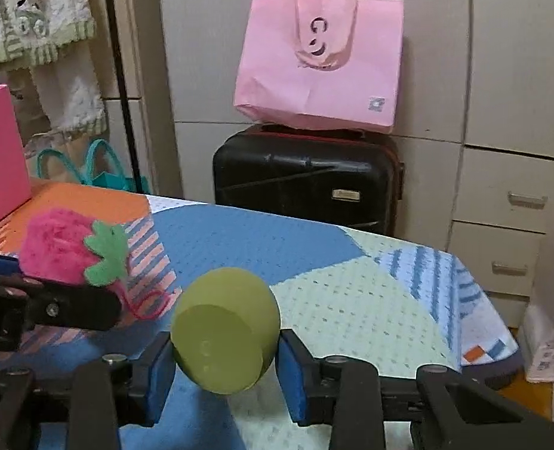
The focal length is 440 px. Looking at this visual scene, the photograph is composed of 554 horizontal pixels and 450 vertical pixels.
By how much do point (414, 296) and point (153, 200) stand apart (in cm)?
22.2

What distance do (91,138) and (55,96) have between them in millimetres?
185

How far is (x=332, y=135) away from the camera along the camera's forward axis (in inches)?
34.54

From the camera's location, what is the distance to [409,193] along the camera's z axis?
1015 mm

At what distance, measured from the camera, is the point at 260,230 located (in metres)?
0.318

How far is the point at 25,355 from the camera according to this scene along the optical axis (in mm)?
201

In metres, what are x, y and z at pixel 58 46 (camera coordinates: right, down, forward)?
(-0.581, -0.497, 1.042)

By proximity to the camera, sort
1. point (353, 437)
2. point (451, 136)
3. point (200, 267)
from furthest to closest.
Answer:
point (451, 136) → point (200, 267) → point (353, 437)

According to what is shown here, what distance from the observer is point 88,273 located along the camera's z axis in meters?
0.175

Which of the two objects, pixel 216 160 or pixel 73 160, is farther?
pixel 73 160

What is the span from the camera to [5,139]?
0.328 metres

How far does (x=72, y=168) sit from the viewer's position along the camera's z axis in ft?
3.725

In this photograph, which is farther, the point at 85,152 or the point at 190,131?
the point at 85,152

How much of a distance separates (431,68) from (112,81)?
914 millimetres

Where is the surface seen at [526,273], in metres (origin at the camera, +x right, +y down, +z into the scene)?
(0.644, 0.115, 1.012)

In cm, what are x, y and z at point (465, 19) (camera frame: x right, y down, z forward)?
(39.8, -42.0, 78.8)

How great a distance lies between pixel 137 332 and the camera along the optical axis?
0.726ft

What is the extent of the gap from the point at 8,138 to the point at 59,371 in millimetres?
239

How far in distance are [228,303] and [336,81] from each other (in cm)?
74.1

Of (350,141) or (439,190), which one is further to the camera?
(439,190)

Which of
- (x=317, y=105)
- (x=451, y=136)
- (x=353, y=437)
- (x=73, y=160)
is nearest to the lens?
(x=353, y=437)

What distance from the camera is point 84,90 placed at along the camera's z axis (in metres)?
1.194

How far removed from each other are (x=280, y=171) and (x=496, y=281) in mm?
658
